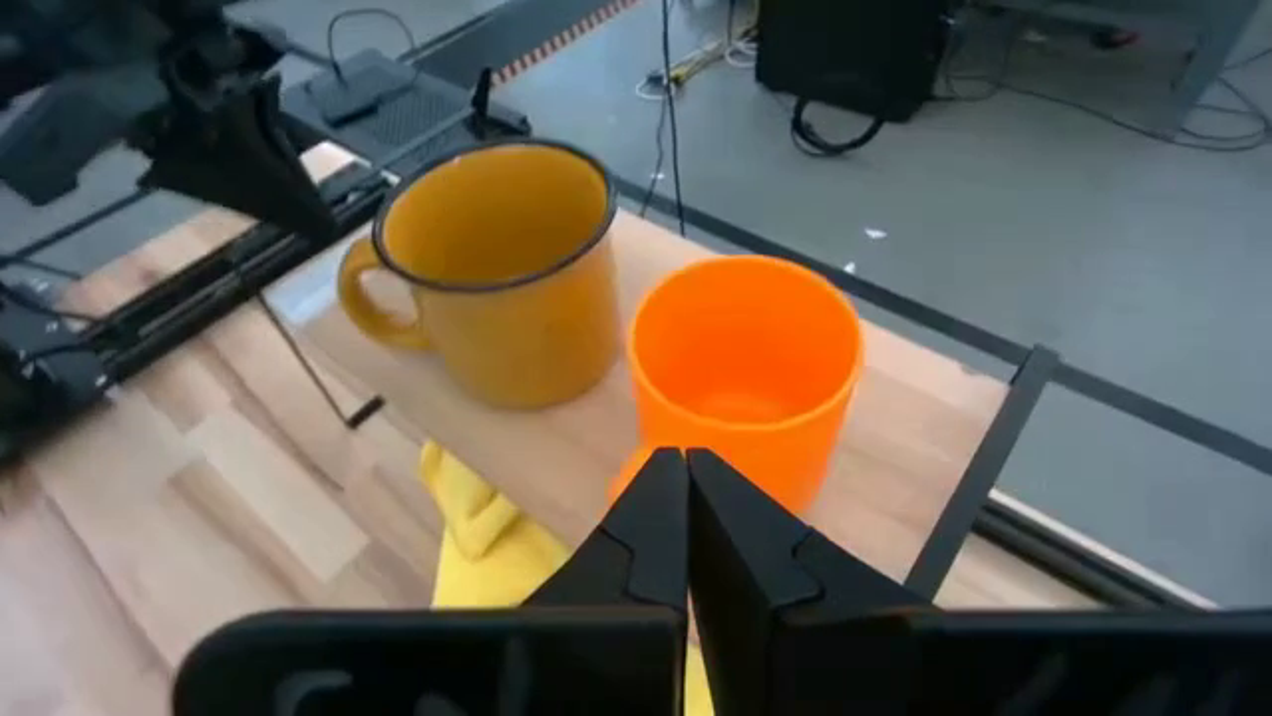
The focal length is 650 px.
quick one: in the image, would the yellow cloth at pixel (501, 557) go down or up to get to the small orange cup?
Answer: up
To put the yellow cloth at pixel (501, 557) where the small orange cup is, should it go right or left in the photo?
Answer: right
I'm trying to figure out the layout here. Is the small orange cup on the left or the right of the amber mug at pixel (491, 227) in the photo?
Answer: right
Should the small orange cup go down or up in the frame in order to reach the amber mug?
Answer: up
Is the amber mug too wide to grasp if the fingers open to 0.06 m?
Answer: Yes
